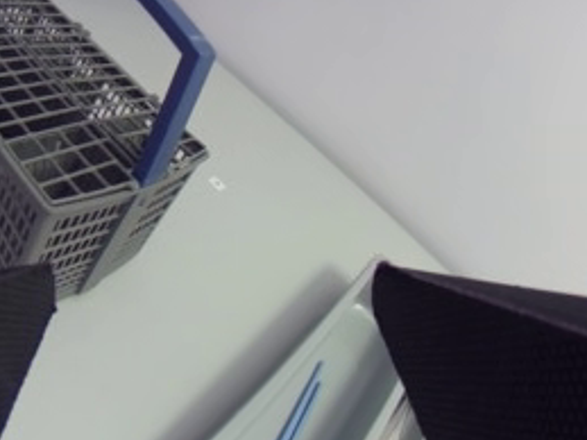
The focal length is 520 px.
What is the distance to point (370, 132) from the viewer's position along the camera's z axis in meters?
0.767

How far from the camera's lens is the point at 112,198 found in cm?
27.4

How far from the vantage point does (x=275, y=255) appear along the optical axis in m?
0.533

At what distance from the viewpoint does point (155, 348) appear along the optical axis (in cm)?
36.2

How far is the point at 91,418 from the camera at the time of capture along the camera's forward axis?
0.290 m

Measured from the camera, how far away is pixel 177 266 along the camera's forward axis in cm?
43.6

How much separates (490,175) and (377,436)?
1.542 ft

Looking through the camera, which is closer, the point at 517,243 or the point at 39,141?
the point at 39,141

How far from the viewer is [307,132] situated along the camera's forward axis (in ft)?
2.649

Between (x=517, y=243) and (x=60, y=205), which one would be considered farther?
(x=517, y=243)

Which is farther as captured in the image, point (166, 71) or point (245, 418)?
point (166, 71)

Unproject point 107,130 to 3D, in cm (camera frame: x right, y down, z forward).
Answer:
(-11.3, -5.3, 29.7)

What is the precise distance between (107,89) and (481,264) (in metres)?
0.613

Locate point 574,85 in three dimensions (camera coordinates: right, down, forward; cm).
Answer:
(39.5, -16.8, 62.1)

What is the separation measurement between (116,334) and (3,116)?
17.2cm

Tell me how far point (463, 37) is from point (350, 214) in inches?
11.61

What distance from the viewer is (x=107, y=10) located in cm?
71.7

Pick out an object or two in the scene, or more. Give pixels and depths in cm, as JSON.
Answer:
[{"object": "basket", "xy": [37, 103], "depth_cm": 27.6}]
